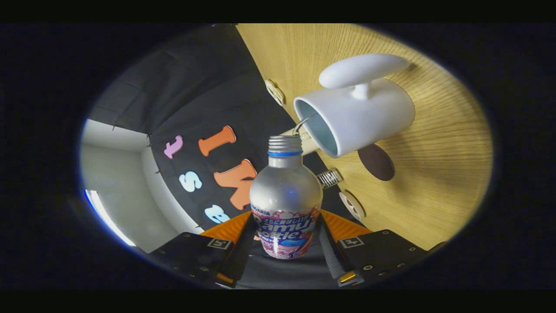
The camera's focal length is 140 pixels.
### depth of the surface at (253, 188)
0.111 metres

### what is distance of the surface at (370, 120) to the camera
0.067 metres

### Figure out whether the aluminium bottle at pixel (286, 195) or the white mug at pixel (356, 117) is nearer the camera.
The white mug

### Would you say the surface at (317, 136) is behind the surface at (361, 103), depth-wise, from the camera's view? Answer yes or no.
Yes

### What's the distance to the surface at (237, 235) from the camera position?
0.090 metres

### Report the depth value at the surface at (274, 221).
0.101 metres

### Tell me how far into the scene the surface at (314, 203) sits, measured from the camera.
0.105 metres

